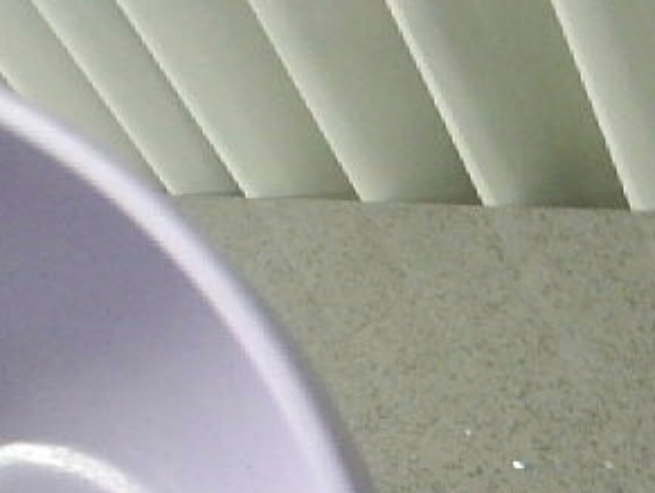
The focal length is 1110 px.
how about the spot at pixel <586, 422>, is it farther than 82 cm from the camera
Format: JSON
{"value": false}
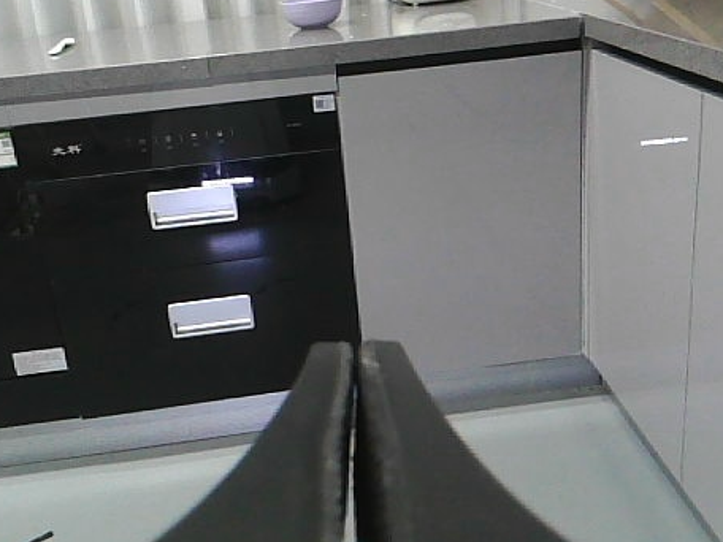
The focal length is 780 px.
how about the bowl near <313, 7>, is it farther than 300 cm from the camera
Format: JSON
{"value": false}
